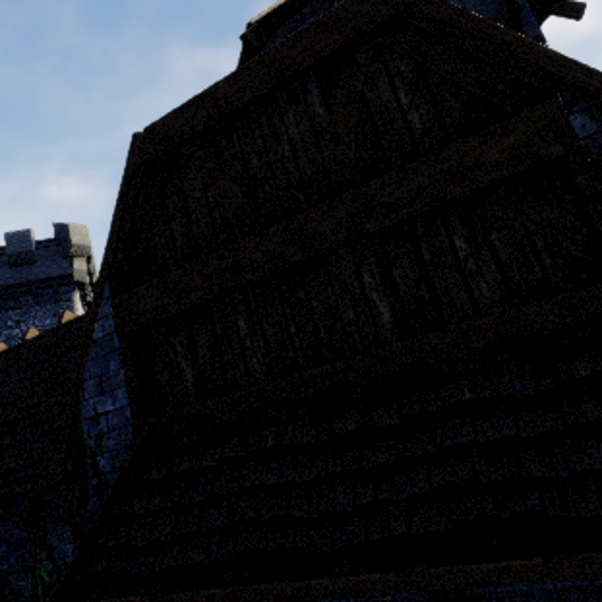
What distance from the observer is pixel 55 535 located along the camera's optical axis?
35.2ft

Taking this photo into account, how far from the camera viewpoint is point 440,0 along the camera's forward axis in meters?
4.66

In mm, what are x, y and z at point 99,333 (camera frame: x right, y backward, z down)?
(-2129, -6399, 310)

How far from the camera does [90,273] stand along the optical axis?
3500 cm

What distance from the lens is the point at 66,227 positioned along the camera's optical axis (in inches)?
1235

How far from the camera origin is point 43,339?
13.6m

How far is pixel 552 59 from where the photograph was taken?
4282 mm

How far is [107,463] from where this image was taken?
6.26m

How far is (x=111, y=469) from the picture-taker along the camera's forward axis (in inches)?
245

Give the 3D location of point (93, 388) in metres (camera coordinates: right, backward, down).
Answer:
(-2.17, -6.41, 0.86)

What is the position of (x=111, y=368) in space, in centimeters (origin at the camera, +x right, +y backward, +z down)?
(-196, -629, 65)

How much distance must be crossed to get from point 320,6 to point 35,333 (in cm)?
1036

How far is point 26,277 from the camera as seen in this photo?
30.7m
